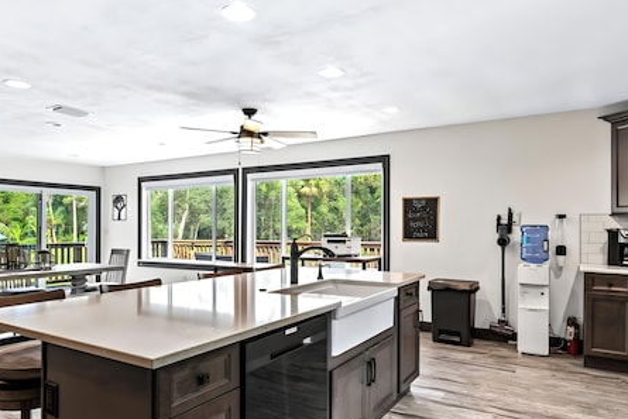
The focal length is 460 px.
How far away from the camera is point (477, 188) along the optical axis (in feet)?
17.9

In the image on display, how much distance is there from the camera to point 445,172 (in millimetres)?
5660

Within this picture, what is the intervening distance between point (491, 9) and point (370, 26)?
0.69 metres

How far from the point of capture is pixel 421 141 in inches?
230

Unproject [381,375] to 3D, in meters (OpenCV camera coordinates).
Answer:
(0.43, 1.07, 2.90)

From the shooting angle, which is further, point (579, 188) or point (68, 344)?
point (579, 188)

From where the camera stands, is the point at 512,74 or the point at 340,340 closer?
the point at 340,340

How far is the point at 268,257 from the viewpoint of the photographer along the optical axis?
7375 millimetres

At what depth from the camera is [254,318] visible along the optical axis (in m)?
1.89

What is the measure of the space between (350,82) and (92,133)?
371cm

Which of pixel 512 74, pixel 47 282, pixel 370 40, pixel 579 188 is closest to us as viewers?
pixel 370 40

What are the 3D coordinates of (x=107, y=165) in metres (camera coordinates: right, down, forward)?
(-4.08, -0.85, 9.03)

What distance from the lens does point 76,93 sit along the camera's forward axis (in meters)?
4.18

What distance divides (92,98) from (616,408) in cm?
505

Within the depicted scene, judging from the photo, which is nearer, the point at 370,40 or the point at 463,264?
the point at 370,40

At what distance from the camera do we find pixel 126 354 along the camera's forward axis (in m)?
1.35

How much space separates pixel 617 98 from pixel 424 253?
2540 millimetres

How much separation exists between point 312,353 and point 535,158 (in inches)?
160

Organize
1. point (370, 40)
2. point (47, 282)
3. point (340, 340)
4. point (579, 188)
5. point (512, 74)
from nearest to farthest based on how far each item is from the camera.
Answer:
1. point (340, 340)
2. point (370, 40)
3. point (512, 74)
4. point (579, 188)
5. point (47, 282)

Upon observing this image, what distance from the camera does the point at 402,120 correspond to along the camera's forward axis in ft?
17.6

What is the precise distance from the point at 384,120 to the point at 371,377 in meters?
3.33

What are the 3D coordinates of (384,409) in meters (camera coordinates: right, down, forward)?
(0.46, 1.32, 2.97)

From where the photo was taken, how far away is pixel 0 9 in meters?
2.57
